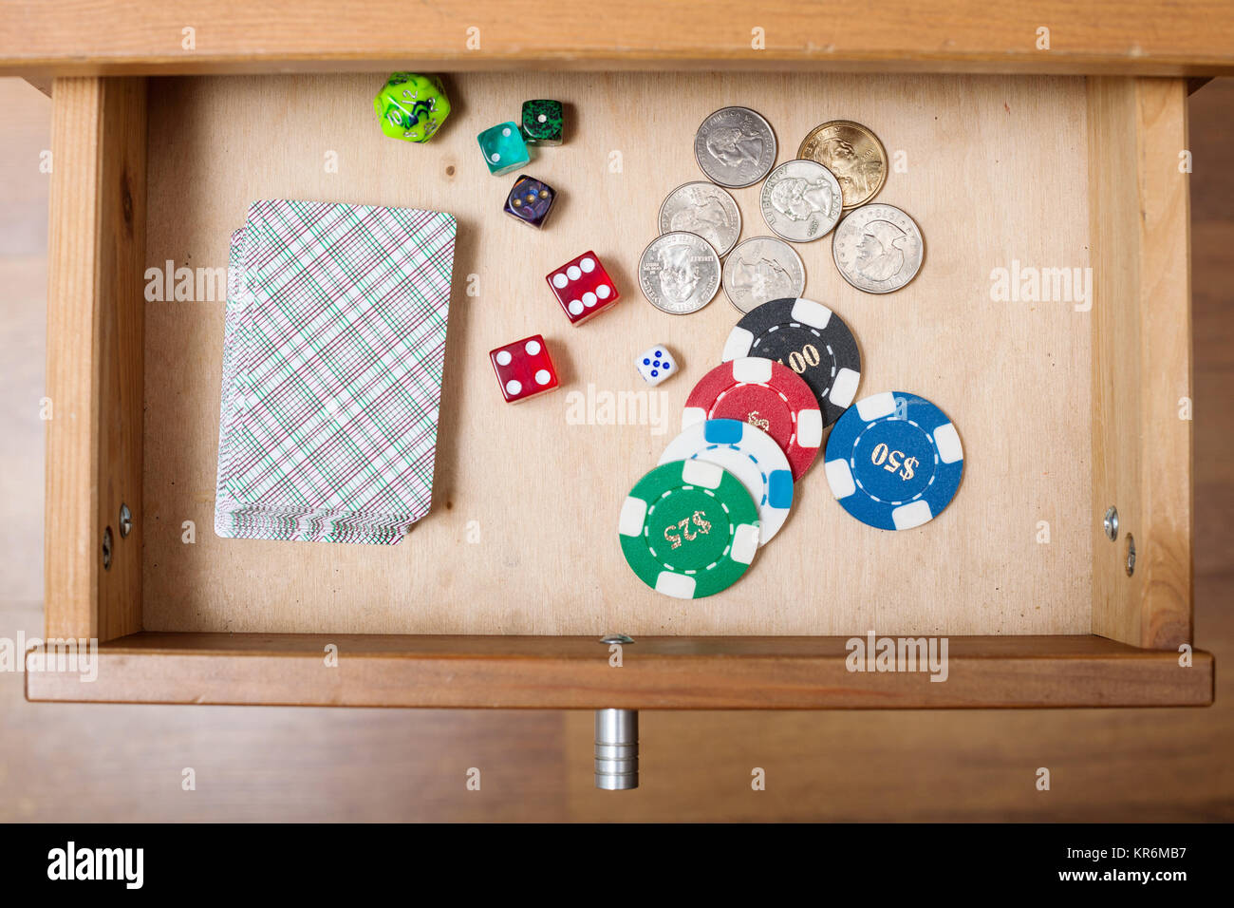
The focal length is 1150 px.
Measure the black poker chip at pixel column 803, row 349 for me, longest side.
0.038 metres

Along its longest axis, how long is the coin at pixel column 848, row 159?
0.025 metres

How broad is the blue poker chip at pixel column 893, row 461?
0.039 metres

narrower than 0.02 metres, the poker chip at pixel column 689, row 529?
No

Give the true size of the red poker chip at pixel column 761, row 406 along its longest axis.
0.038 metres

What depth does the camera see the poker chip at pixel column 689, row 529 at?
0.325 metres

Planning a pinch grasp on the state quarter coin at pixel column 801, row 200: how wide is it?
0.024 metres

